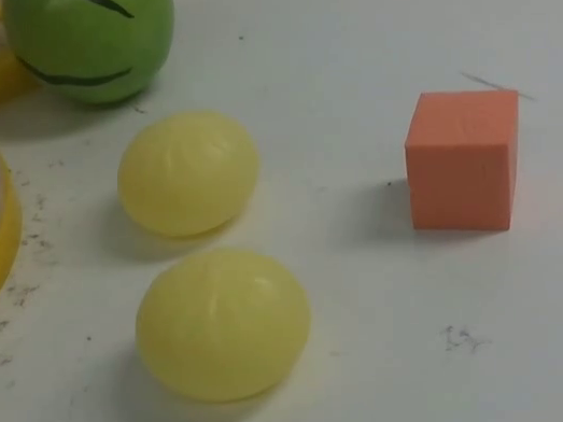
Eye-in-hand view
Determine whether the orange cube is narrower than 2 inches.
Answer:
Yes.
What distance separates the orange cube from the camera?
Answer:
12.6 inches.
